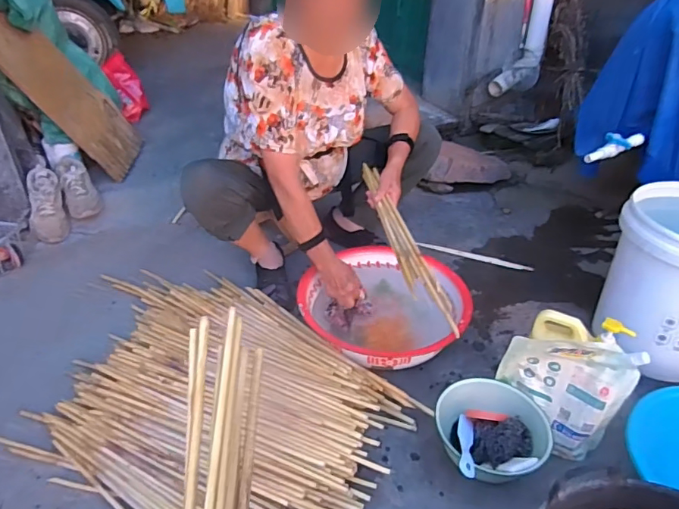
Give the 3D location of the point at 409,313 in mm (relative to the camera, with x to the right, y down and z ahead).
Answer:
(165, 139, 1187)

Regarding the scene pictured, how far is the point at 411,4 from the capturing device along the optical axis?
2.275 meters

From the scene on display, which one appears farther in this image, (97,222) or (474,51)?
(474,51)

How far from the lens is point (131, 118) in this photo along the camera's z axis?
1939mm

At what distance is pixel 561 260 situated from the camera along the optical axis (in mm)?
1412

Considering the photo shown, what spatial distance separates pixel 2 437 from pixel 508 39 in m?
1.921

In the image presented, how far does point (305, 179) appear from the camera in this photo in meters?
1.210

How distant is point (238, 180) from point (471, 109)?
1.232 m

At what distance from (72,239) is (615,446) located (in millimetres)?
1469

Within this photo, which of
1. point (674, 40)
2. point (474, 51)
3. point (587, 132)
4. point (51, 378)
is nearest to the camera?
point (51, 378)

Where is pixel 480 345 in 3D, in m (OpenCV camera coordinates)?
(0.322, 0.208, 1.155)

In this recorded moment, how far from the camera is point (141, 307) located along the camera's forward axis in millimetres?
1212

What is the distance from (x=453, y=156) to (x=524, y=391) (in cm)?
92.1

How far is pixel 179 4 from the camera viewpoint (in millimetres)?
2180

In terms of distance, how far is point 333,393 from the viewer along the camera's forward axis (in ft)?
3.144

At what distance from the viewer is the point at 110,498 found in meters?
0.839

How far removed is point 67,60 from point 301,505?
155.1 cm

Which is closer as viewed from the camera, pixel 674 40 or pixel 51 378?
pixel 51 378

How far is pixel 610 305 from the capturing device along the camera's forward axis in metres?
1.101

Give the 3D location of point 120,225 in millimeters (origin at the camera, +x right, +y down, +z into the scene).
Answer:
(-684, -91, 1570)

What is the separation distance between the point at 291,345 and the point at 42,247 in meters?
0.865

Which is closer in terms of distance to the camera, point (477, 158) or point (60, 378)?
point (60, 378)

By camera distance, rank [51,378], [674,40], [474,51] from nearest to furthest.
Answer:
[51,378] → [674,40] → [474,51]
